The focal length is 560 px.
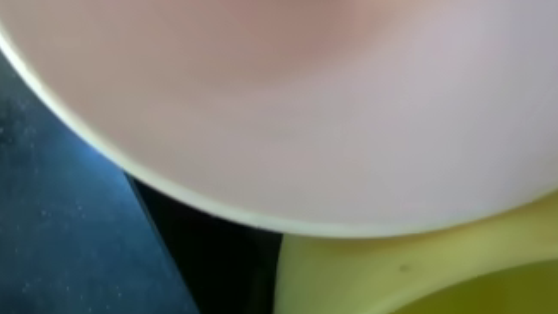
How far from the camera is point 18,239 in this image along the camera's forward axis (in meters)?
0.157

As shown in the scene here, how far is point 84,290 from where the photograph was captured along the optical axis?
0.165 metres

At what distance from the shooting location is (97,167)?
0.150 m

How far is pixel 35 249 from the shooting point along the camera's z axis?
0.521ft

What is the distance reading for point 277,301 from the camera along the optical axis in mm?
84

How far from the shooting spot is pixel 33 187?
0.151 meters

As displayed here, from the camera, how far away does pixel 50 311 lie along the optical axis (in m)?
0.168

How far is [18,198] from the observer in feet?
0.498
